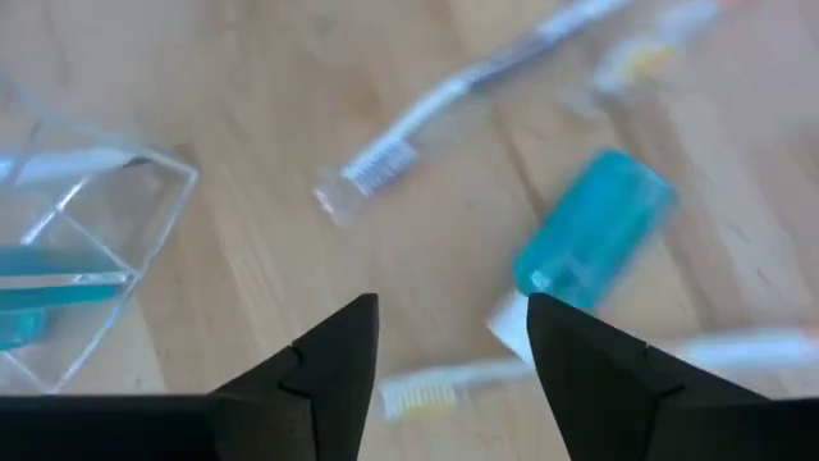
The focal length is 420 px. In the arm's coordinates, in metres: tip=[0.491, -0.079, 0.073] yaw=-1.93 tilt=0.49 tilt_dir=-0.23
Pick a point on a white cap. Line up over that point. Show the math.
White cap: pixel (507, 322)
Going straight down, the gripper lands at: (448, 301)
Gap right in the image ≈ 0.025 m
Gap up in the image ≈ -0.009 m
Image right, in the arm's axes = (cos(yaw), sin(yaw)) = (cos(-1.93), sin(-1.93)) = (-0.352, -0.936)
Image up, in the arm's axes = (-sin(yaw), cos(yaw)) = (0.936, -0.352)
Move = gap right × image right + gap up × image up = 0.025 × (-0.352, -0.936) + (-0.009) × (0.936, -0.352) = (-0.017, -0.020) m
Goal = tip + move = (0.491, -0.079) + (-0.017, -0.020) = (0.474, -0.099) m
Length of the move = √((-0.017)² + (-0.020)²) = 0.026 m
Already lined up (within 0.02 m)? 0.026 ≥ 0.02, so no
